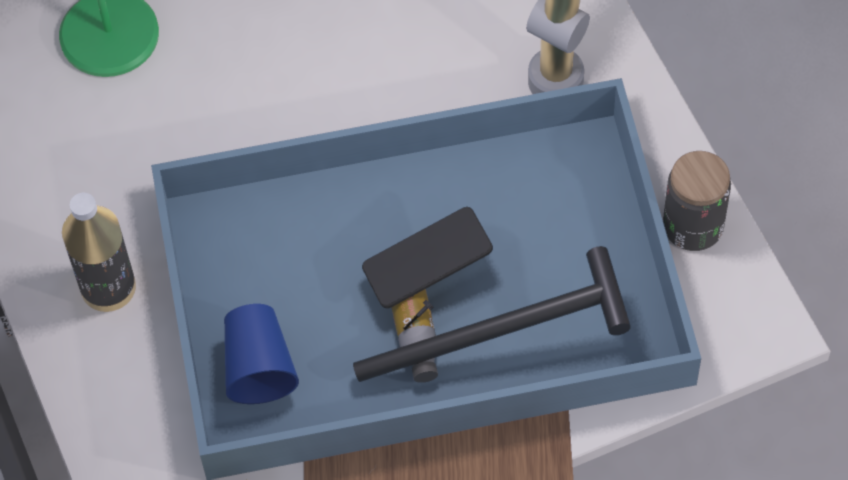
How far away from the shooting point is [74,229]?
2825 millimetres

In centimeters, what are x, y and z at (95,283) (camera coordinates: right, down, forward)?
(-39.7, 5.3, 290.2)

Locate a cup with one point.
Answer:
[256,356]

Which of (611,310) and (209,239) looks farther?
(209,239)

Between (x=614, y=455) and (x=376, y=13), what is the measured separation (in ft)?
3.34

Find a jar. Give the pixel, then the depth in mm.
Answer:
(697, 200), 2877 mm

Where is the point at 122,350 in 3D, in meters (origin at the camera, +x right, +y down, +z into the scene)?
(-0.370, 0.135, 2.943)

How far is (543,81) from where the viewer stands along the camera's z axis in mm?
3071

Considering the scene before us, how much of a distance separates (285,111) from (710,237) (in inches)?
22.60

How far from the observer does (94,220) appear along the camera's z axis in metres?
2.82

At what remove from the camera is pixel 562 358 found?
2919 millimetres

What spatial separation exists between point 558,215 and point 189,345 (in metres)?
0.50

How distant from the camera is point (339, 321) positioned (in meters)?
2.95

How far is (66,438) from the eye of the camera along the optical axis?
113.75 inches

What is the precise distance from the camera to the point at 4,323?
395.3 centimetres

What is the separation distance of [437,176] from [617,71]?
0.28 m

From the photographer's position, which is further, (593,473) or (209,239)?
(593,473)

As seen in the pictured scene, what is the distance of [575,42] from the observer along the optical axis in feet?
9.80
